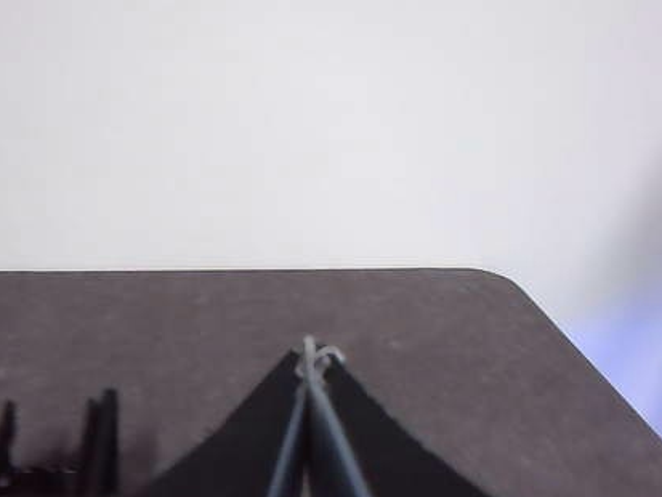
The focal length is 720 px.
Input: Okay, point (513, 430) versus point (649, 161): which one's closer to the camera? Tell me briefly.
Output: Depth-wise, of point (513, 430) and point (649, 161), the nearer is point (513, 430).
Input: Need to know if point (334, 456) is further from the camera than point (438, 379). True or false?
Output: false
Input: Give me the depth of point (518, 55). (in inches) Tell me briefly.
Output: Point (518, 55) is at a depth of 30.4 in.
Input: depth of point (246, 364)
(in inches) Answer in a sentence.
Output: As far as I can tell, point (246, 364) is 25.9 in from the camera.
